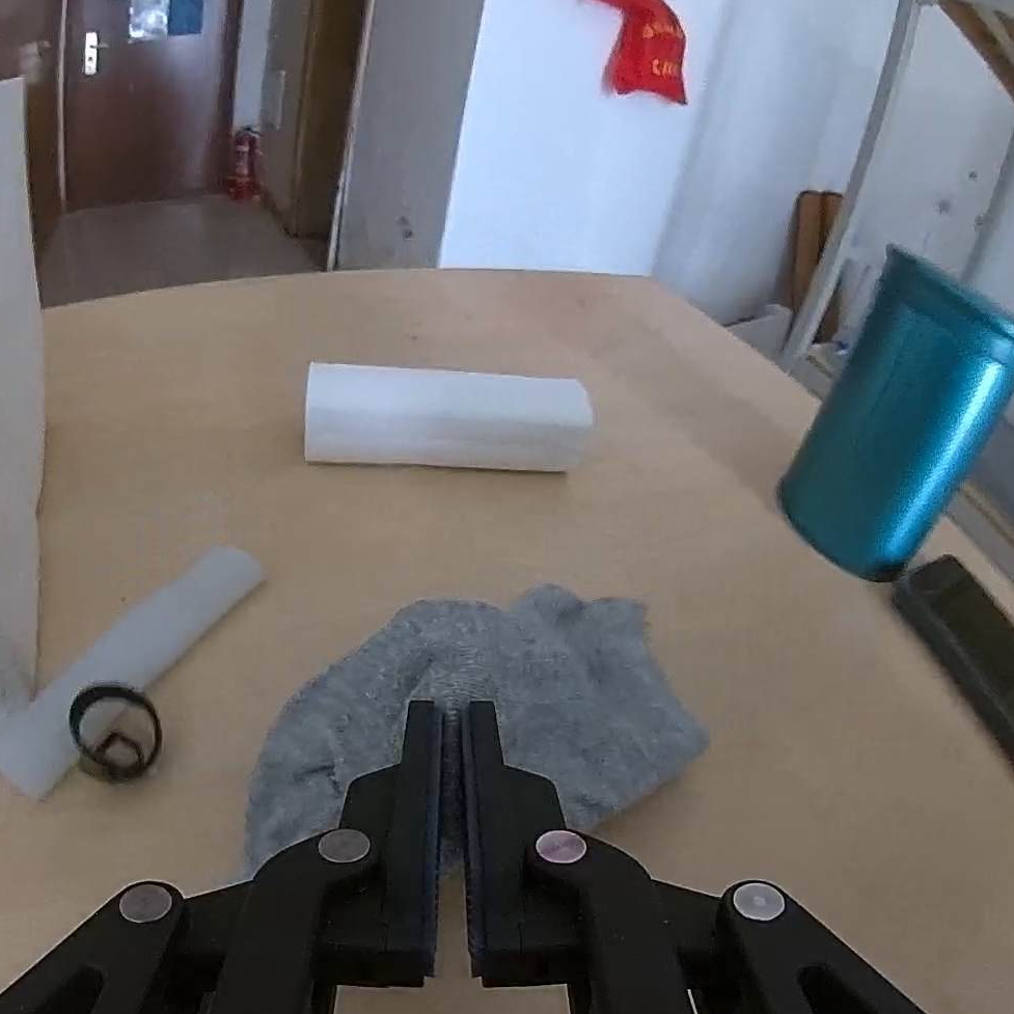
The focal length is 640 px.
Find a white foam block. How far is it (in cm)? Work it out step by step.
Pixel: (365, 415)
Opposite edges: (306, 412), (592, 427)
Apparent size = √((592 − 306)² + (427 − 412)²) = 286 px
Real size ≈ 11.3 cm
Distance = focal length × real size / apparent size = 640 × 11.3 / 286 = 25.3 cm
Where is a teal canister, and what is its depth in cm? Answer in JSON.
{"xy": [936, 364], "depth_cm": 19.5}
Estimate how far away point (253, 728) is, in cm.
16.8
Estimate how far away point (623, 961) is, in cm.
5.6
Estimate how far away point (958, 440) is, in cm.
20.7
